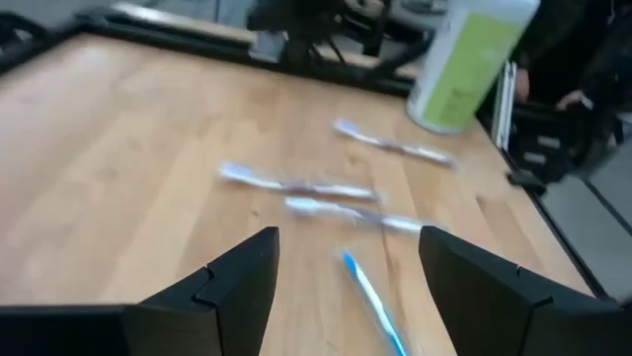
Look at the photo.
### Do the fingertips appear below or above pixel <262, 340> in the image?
Above

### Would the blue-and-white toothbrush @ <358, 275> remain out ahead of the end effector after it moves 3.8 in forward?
Yes

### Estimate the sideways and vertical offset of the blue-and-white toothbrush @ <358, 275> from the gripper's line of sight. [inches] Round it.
1 to the right / 5 down

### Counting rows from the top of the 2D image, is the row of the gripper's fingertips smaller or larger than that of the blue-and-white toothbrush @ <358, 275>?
Smaller

